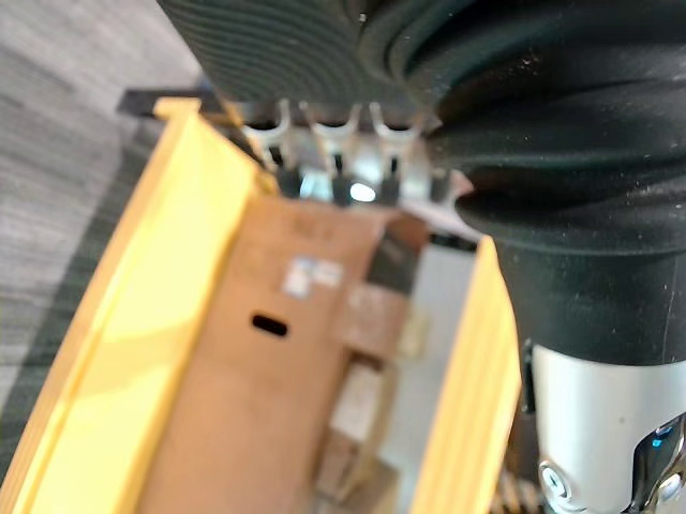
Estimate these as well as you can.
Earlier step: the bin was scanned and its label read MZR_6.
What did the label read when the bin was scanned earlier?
MZR_6
Next: the surface at [543, 367] or the surface at [103, 381], which is closer to the camera?
The surface at [543, 367]
Give me the range from the camera to the cardboard box @ [280, 375]. Answer in centimeters. Roughly is fine.
48 centimeters
Is the camera closer to the surface at [295, 72] than to the surface at [41, 248]?
Yes
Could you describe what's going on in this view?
A black and silver piece of robotic hardware, with ribbed black parts, hangs over a yellow bin. Inside the bin are brown cardboard items, and a grey floor with a wood-like grain shows off to the left. Much of the background is blurry.
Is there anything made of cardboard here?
Yes, there are brown cardboard items in view.
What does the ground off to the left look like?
It is a grey floor with a streaky, wood-like grain.
